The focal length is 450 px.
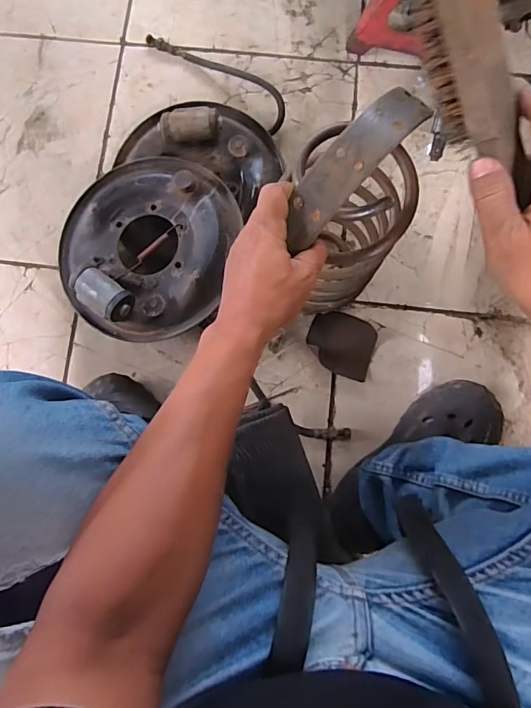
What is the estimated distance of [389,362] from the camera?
71.3 centimetres

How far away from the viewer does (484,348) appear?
0.720 meters

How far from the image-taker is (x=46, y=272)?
27.43 inches

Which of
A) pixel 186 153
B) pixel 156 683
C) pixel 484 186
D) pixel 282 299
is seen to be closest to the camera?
pixel 156 683

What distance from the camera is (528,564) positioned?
14.68 inches

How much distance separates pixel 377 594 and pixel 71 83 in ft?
2.711

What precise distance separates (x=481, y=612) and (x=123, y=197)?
1.979 feet

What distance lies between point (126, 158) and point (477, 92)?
54.0cm

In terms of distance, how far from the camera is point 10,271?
2.254 feet

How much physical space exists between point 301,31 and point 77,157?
1.438 ft

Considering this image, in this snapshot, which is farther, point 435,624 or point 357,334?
point 357,334

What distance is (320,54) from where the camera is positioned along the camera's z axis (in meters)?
0.715

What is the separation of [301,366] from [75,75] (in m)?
0.618

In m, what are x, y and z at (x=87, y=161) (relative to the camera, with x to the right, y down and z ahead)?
(-0.297, -0.321, 0.697)

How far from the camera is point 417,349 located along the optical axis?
719 mm

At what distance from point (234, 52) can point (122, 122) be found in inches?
8.90

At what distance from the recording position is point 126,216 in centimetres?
63.4

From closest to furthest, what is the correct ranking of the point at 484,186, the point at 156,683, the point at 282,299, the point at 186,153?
the point at 156,683, the point at 484,186, the point at 282,299, the point at 186,153

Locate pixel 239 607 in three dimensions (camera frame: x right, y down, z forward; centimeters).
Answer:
(-2.2, 18.4, 36.8)

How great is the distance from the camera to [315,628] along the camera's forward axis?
37.6 centimetres

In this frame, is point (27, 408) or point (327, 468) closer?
point (27, 408)

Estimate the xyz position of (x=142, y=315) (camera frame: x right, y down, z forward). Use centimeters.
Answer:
(-17.2, -5.7, 61.7)

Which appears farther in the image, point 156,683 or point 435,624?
point 435,624
